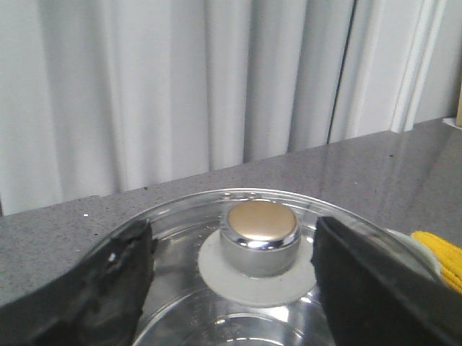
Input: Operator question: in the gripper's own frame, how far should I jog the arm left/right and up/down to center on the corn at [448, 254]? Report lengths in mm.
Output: Right: 248 millimetres, then down: 171 millimetres
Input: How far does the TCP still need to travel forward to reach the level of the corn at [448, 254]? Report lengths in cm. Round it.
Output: About 24 centimetres
